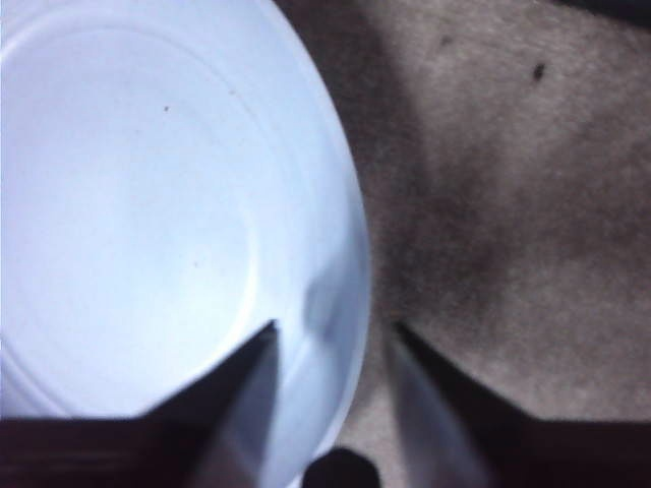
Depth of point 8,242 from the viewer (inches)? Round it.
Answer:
Depth: 7 inches.
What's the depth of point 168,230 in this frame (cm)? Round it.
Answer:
Approximately 15 centimeters.
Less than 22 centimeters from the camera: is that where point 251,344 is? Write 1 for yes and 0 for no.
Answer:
1
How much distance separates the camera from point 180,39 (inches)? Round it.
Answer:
Point 180,39 sits about 5 inches away.
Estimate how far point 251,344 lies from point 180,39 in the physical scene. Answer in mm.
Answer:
I'd say 87 millimeters.
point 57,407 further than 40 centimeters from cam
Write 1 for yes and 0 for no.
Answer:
0
